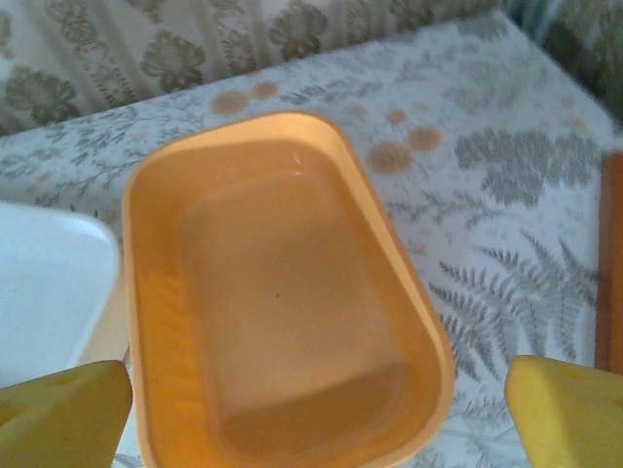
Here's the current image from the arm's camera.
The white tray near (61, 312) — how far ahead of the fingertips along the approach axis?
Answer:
roughly 16.8 cm
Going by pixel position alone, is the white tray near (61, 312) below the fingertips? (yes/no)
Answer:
no
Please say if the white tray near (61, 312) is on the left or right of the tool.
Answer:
left
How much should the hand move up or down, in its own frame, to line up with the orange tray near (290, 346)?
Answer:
down: 10.9 cm
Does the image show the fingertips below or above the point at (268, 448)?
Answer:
above
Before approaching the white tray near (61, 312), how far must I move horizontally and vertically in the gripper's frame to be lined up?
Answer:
left: 19.4 cm and down: 10.5 cm
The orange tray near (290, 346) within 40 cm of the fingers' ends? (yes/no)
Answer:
yes
